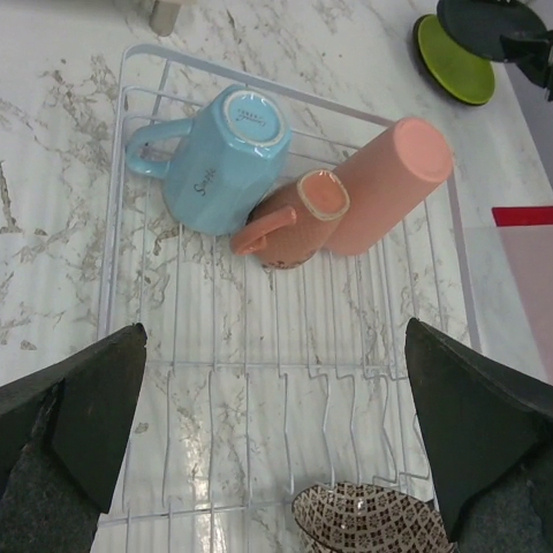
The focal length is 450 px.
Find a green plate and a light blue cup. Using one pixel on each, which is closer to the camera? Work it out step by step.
Green plate: pixel (463, 74), depth: about 67.2 cm
Light blue cup: pixel (228, 160), depth: about 31.2 cm
Depths: 31.2 < 67.2
Closer: light blue cup
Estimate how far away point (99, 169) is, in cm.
39.2
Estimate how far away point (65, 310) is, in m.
0.347
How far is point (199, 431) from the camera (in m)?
0.366
